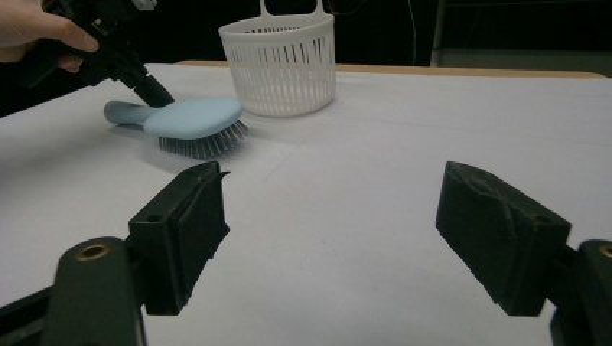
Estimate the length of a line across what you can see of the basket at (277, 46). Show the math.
Real size ≈ 12.0 cm
Edge pixels: (226, 60), (333, 55)
Size in pixels = √((333 − 226)² + (60 − 55)²) = 107 px
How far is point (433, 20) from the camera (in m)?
1.479
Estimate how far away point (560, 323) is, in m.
0.066
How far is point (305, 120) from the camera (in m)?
0.351
